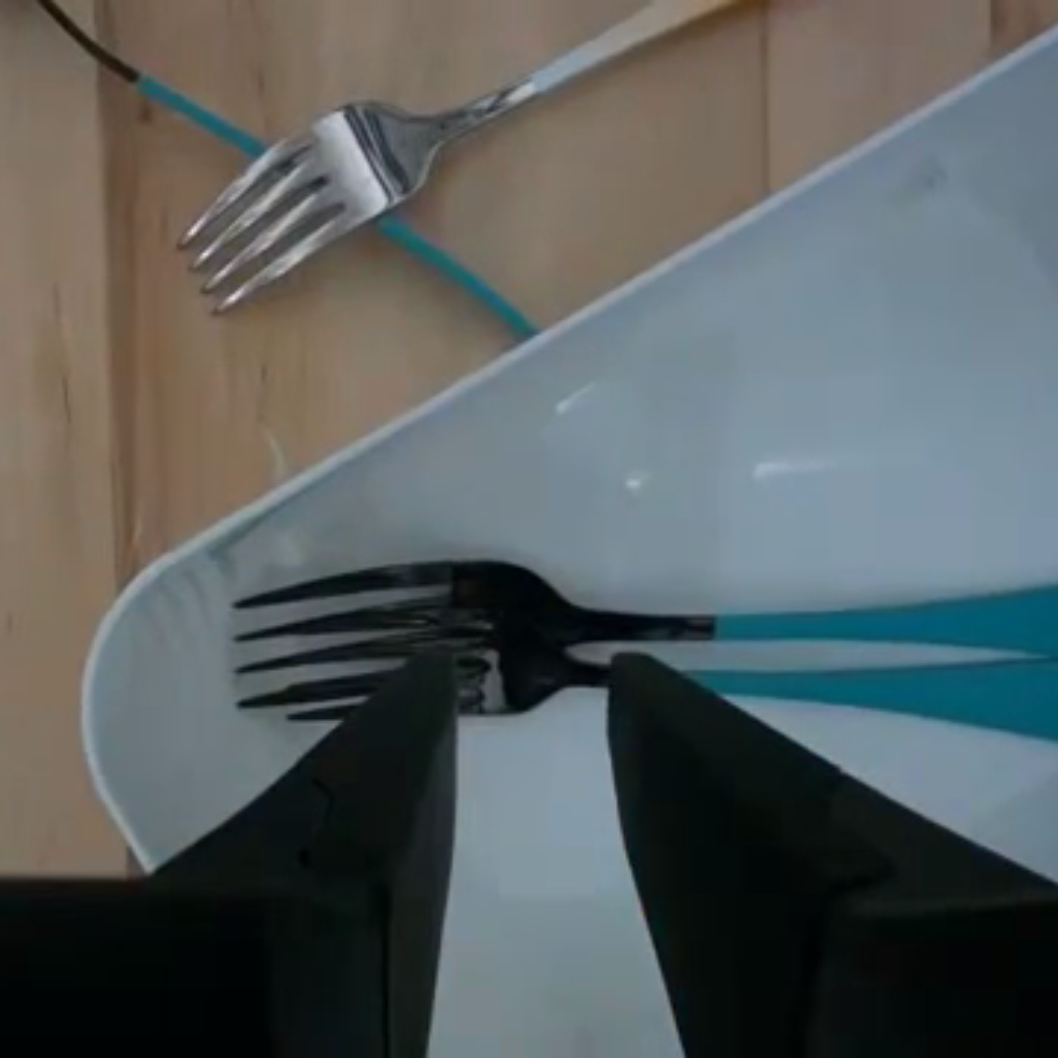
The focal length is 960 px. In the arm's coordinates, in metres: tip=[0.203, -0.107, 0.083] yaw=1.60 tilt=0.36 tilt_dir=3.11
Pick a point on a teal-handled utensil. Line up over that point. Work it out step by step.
Teal-handled utensil: pixel (398, 230)
Spot straight below the gripper: (499, 635)
Gap right in the picture ≈ -0.021 m
Gap up in the picture ≈ 0.085 m
Picture right, in the arm's axes = (cos(yaw), sin(yaw)) = (cos(1.60), sin(1.60)) = (-0.029, 1.000)
Picture up, in the arm's axes = (-sin(yaw), cos(yaw)) = (-1.000, -0.029)
Move = gap right · picture right + gap up · picture up = -0.021 · (-0.029, 1.000) + 0.085 · (-1.000, -0.029) = (-0.084, -0.023) m
New position = tip + move = (0.203, -0.107) + (-0.084, -0.023) = (0.119, -0.130) m
Distance to move = √((-0.084)² + (-0.023)²) = 0.087 m
Lined up already (within 0.02 m)? 0.087 ≥ 0.02, so no
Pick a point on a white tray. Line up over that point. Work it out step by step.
White tray: pixel (924, 386)
Spot straight below the gripper: (499, 635)
Gap right in the picture ≈ 0.092 m
Gap up in the picture ≈ 0.052 m
Picture right, in the arm's axes = (cos(yaw), sin(yaw)) = (cos(1.60), sin(1.60)) = (-0.029, 1.000)
Picture up, in the arm's axes = (-sin(yaw), cos(yaw)) = (-1.000, -0.029)
Move = gap right · picture right + gap up · picture up = 0.092 · (-0.029, 1.000) + 0.052 · (-1.000, -0.029) = (-0.055, 0.090) m
New position = tip + move = (0.203, -0.107) + (-0.055, 0.090) = (0.148, -0.017) m
Distance to move = √((-0.055)² + 0.090²) = 0.105 m
Lined up already (within 0.02 m)? 0.105 ≥ 0.02, so no
